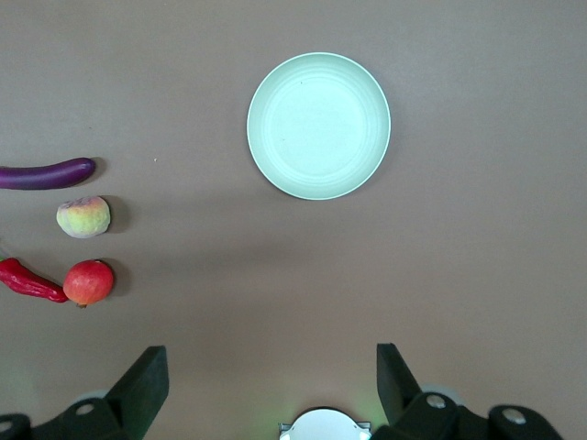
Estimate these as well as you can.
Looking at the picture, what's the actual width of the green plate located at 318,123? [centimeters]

22.1

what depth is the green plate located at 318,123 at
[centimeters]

56.7

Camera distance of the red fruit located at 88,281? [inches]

24.0

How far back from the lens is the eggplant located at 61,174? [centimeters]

59.7

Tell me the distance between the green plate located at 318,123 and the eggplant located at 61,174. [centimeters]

44.2

